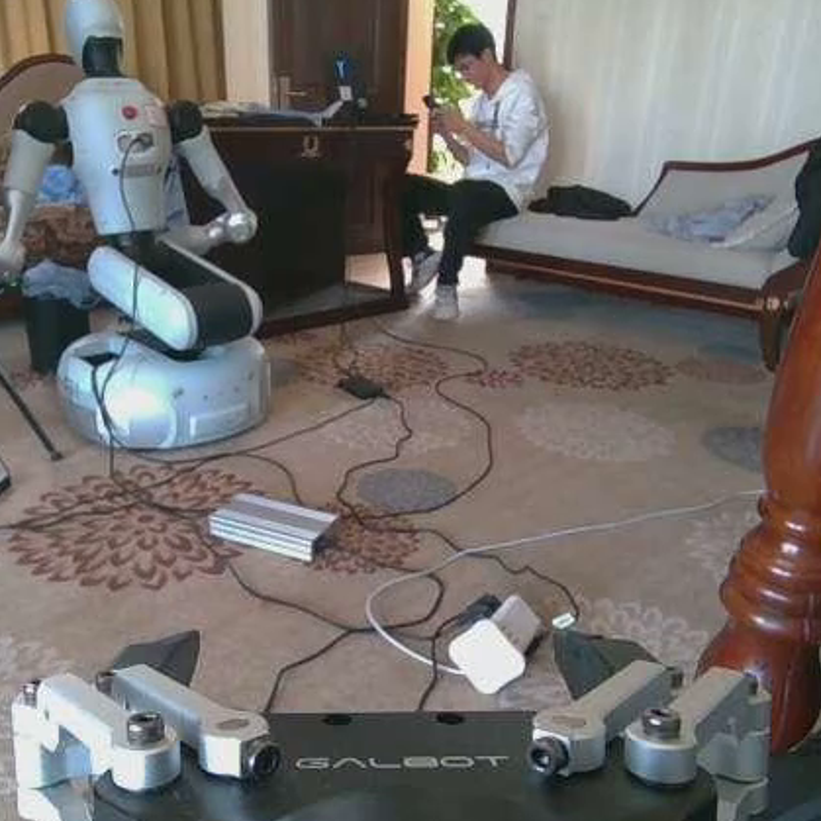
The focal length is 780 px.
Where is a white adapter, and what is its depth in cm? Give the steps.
Location: (486, 653)
Edge pixels: (481, 620), (521, 673)
Apparent size = √((521 − 481)² + (673 − 620)²) = 66 px
True size ≈ 10.3 cm
Depth = focal length × true size / apparent size = 780 × 10.3 / 66 = 121.7 cm
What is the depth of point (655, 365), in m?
2.827
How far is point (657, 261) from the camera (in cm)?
299.9
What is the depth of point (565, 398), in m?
2.486
